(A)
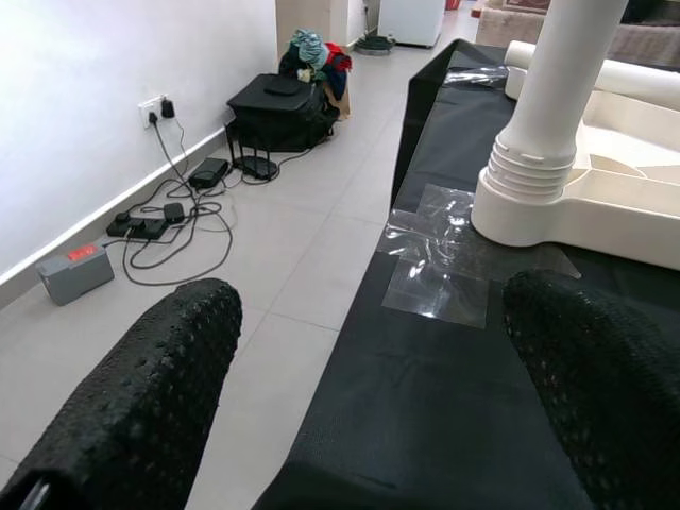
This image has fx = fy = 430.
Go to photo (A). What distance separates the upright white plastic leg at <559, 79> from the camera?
Around 23.8 cm.
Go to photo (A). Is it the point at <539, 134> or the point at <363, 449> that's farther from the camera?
The point at <539, 134>.
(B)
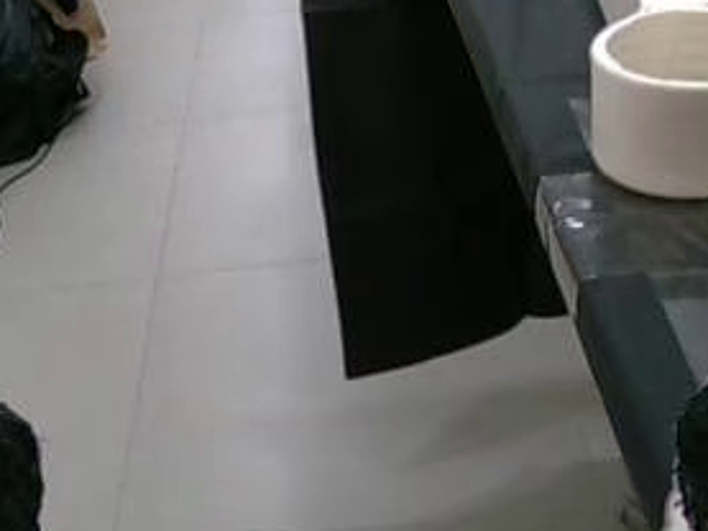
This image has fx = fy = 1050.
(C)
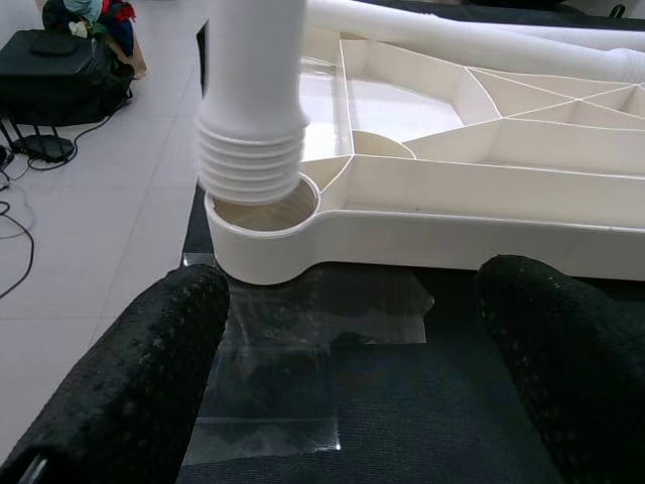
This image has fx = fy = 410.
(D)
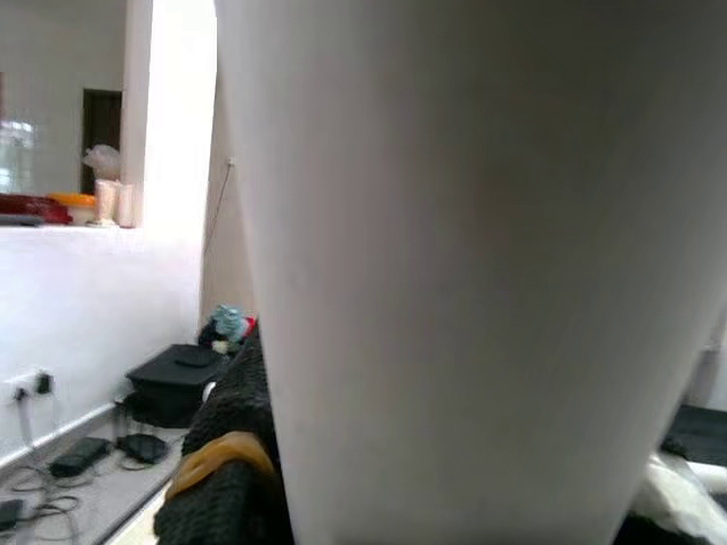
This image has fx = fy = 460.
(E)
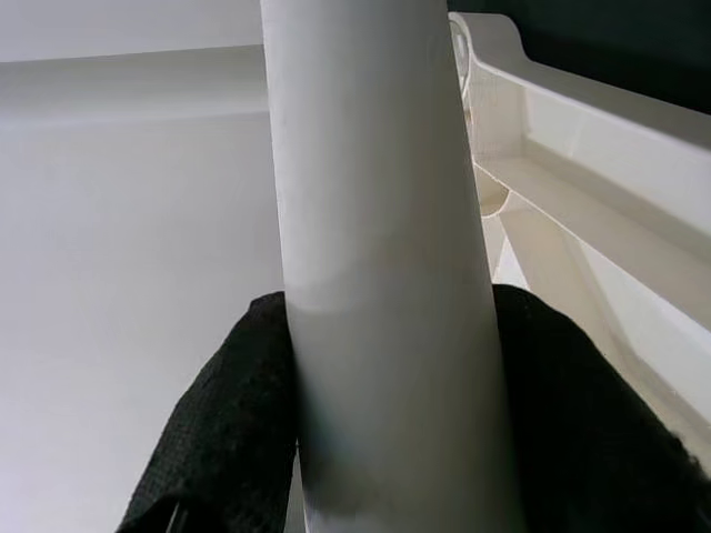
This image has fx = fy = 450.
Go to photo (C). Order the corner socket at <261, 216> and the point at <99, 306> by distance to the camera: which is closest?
The corner socket at <261, 216>.
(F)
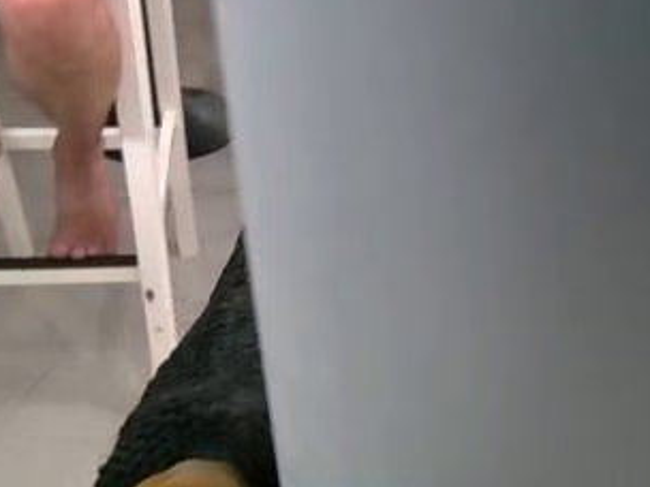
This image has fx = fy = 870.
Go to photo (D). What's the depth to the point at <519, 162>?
Around 5.2 cm.
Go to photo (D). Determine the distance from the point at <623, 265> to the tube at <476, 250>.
Around 1.7 cm.
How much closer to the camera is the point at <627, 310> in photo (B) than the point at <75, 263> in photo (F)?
77.9 cm.
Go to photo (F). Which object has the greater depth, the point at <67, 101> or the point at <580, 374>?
The point at <67, 101>.
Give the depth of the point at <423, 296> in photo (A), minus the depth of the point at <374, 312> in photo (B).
-74.8 cm.
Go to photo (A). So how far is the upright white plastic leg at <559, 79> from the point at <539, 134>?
Around 3.2 cm.
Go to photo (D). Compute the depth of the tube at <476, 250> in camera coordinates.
Around 5.4 cm.
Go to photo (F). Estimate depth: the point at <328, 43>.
Around 4.8 cm.
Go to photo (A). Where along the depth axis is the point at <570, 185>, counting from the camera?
Around 30.5 cm.
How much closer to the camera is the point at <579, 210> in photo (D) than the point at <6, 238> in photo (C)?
105.0 cm.
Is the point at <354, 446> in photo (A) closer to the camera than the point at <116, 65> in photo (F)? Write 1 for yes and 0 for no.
1
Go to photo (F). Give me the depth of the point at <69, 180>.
Around 106.4 cm.
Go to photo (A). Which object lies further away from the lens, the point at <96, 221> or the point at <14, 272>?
The point at <96, 221>.
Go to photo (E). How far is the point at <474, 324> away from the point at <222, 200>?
Around 82.8 cm.
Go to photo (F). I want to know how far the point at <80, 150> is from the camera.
Around 102.3 cm.
